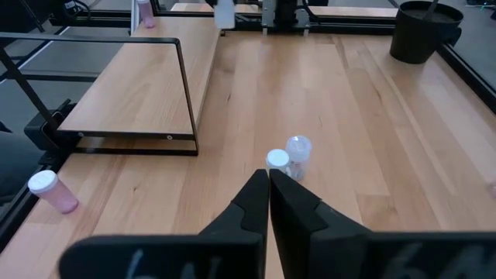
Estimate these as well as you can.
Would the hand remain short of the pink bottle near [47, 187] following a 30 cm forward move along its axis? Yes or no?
no

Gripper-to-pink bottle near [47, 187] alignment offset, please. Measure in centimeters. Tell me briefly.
Correction is 23.6 cm left and 9.3 cm down.

